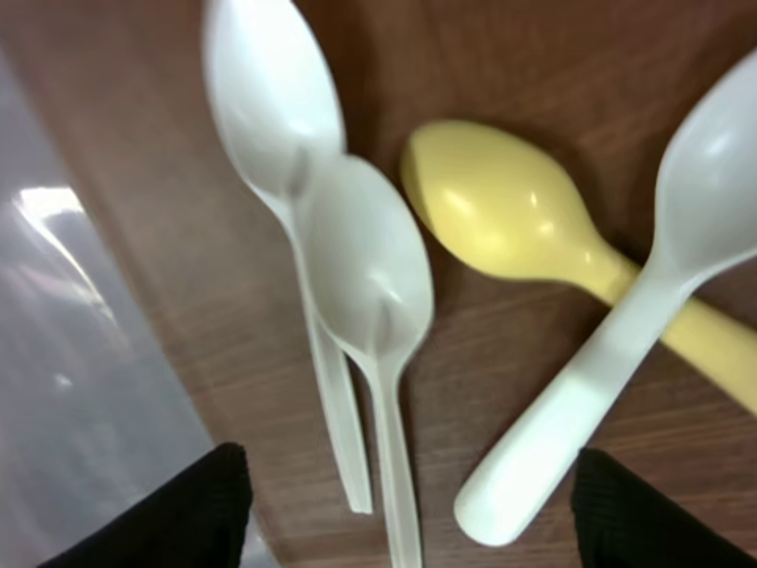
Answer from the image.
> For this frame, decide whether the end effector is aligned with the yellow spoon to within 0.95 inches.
no
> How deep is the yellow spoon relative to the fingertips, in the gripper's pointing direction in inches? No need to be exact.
2 inches
